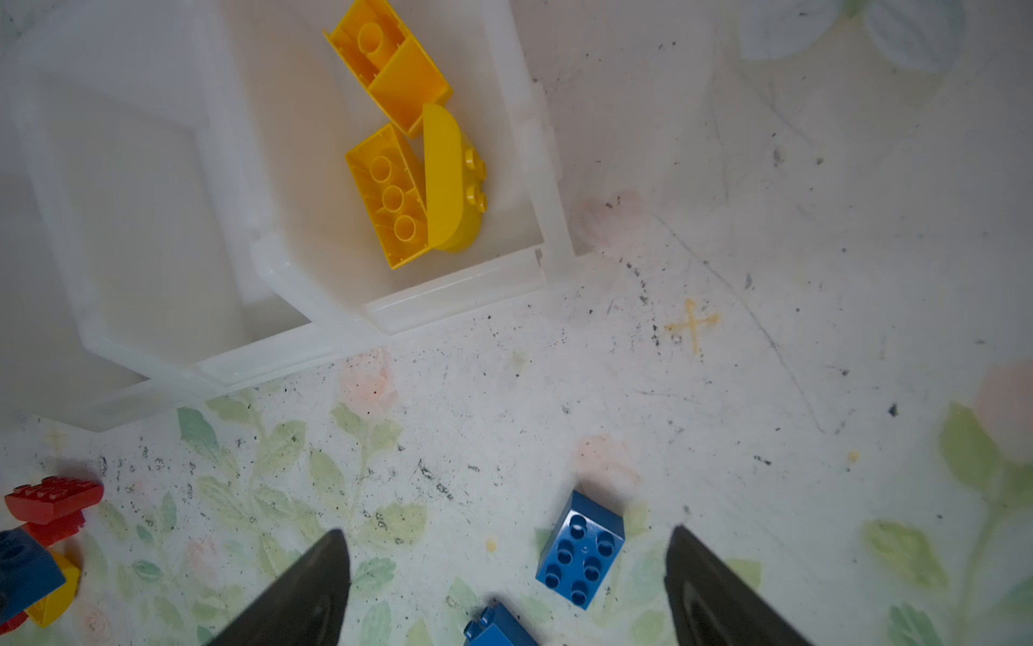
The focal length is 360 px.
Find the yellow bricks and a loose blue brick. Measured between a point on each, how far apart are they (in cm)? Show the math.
Yellow bricks: pixel (413, 184), depth: about 19.9 cm
Loose blue brick: pixel (581, 547), depth: about 19.7 cm
Difference across the image: about 20.7 cm
Depth difference = 19.9 - 19.7 = 0.2 cm
Straight-line distance = sqrt(difference across the image^2 + depth difference^2) = sqrt(20.7^2 + 0.2^2) = 20.7 cm
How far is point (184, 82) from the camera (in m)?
0.208
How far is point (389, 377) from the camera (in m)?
0.236
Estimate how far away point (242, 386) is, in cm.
22.5
